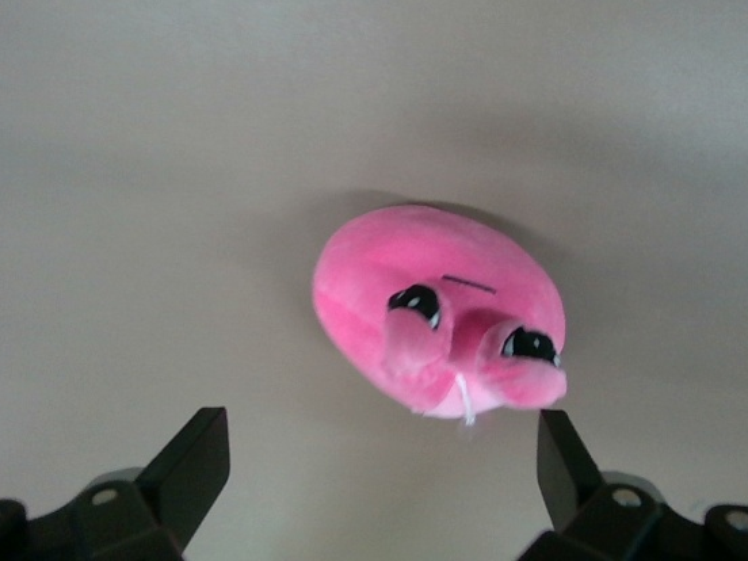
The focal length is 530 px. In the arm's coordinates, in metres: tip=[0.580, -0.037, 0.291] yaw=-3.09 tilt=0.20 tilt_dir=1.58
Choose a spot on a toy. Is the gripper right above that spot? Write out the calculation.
Toy: at (438, 309)
Spot straight below the gripper: (401, 257)
Offset right in the image ≈ 0.022 m
Offset up in the image ≈ -0.015 m
Image right, in the arm's axes = (cos(yaw), sin(yaw)) = (cos(-3.09), sin(-3.09)) = (-0.999, -0.052)
Image up, in the arm's axes = (-sin(yaw), cos(yaw)) = (0.052, -0.999)
Move = offset right × image right + offset up × image up = 0.022 × (-0.999, -0.052) + (-0.015) × (0.052, -0.999) = (-0.023, 0.014) m
Goal = tip + move = (0.580, -0.037) + (-0.023, 0.014) = (0.557, -0.023) m
Distance to move = √((-0.023)² + 0.014²) = 0.027 m
Lined up (within 0.02 m)? 0.027 ≥ 0.02, so no
